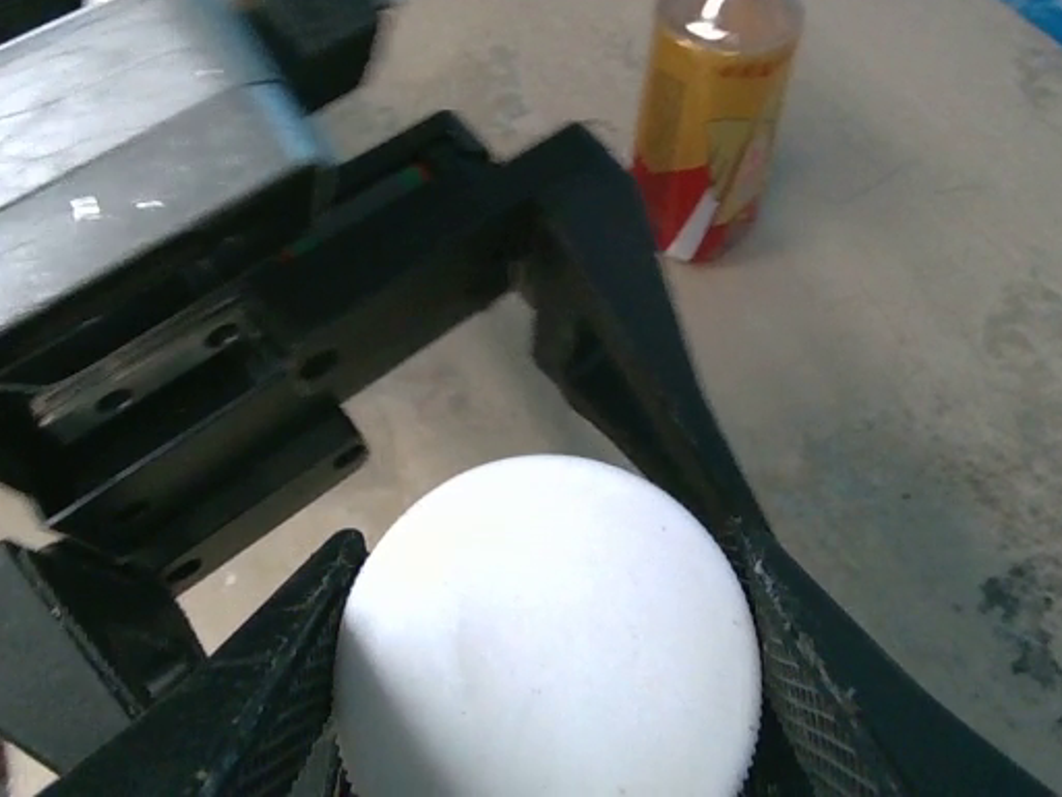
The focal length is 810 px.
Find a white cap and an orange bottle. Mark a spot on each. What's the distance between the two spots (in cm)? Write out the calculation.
White cap: pixel (549, 640), depth ≈ 7.5 cm
Orange bottle: pixel (729, 21), depth ≈ 33.4 cm
Gap across the image ≈ 16.5 cm
Depth gap = 33.4 - 7.5 = 25.9 cm
Total distance = sqrt(gap across the image^2 + depth gap^2) = sqrt(16.5^2 + 25.9^2) = 30.7 cm
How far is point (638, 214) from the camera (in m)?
0.150
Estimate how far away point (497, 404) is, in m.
0.394
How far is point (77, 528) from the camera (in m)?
0.138
